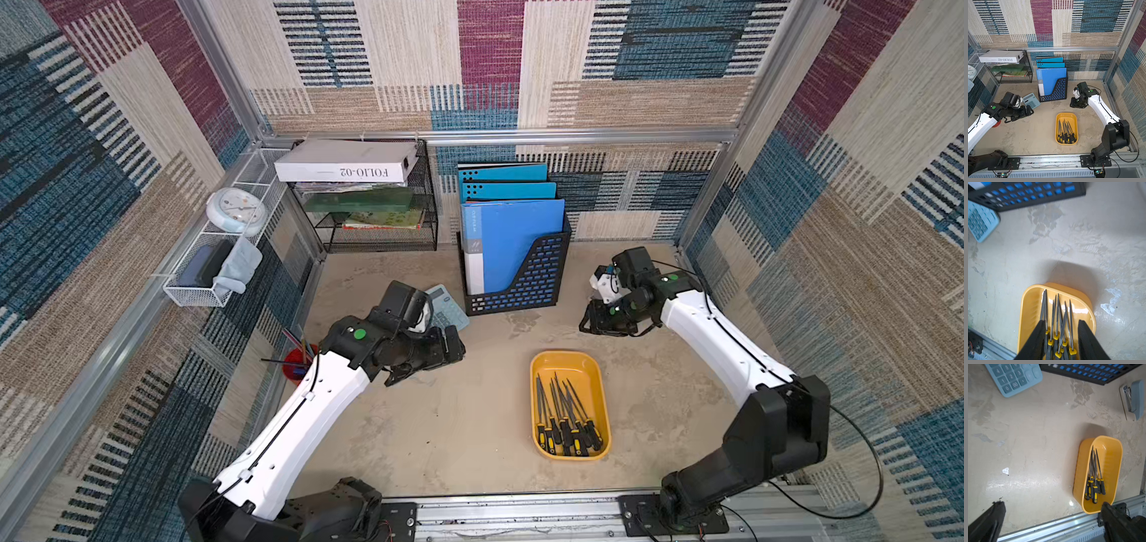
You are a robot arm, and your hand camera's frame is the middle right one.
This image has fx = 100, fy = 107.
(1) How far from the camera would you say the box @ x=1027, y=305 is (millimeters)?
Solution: 249 mm
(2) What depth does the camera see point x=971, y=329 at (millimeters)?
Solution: 469 mm
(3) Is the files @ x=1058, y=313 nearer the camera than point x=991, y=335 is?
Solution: yes
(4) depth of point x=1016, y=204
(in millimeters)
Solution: 259 mm
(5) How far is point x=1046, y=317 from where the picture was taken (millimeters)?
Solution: 285 mm
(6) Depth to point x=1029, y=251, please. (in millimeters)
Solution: 288 mm
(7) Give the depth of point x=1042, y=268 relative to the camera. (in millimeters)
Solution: 279 mm
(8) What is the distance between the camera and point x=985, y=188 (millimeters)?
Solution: 206 mm
